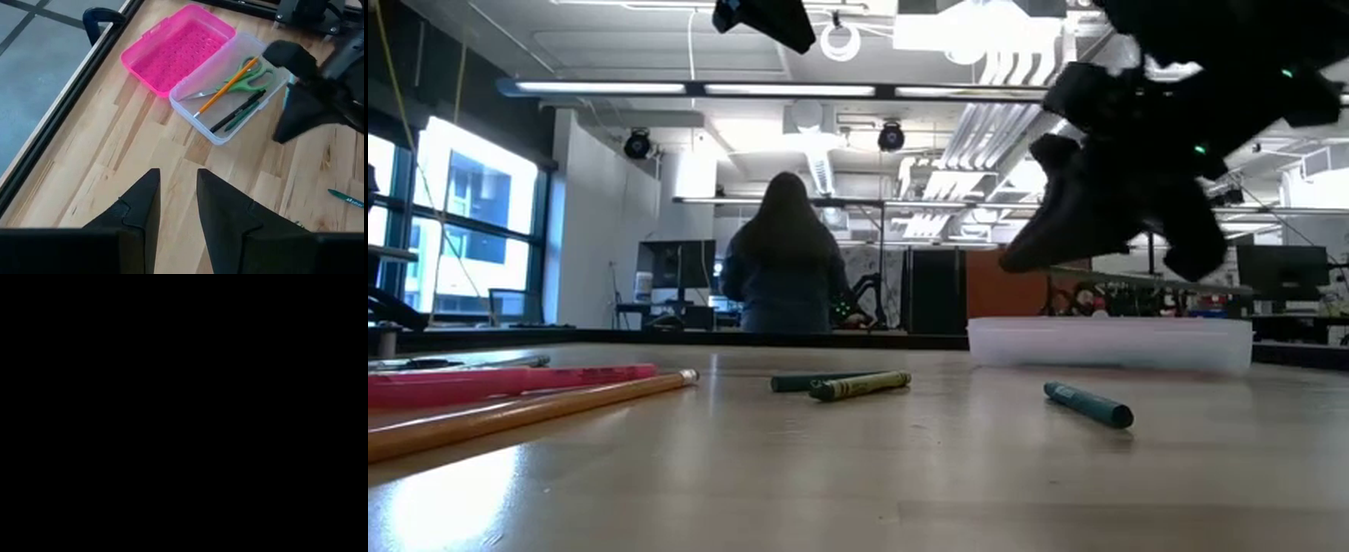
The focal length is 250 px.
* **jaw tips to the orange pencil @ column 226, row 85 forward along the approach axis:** 37.1 cm
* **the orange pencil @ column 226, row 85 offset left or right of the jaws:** 11.4 cm to the right
